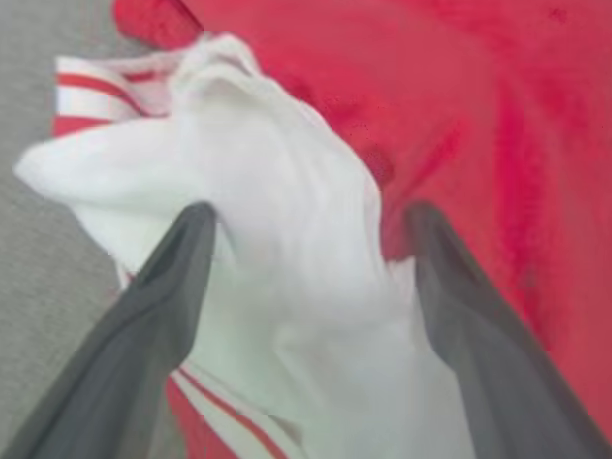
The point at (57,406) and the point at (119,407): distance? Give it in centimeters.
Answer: 0.8 centimeters
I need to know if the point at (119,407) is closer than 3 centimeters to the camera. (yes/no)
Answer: no
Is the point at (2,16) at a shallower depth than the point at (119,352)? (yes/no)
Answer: no
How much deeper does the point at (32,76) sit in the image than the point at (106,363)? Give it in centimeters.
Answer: 13.8 centimeters
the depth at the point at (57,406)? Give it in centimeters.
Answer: 6.7 centimeters
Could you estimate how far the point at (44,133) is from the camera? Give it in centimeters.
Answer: 19.8 centimeters
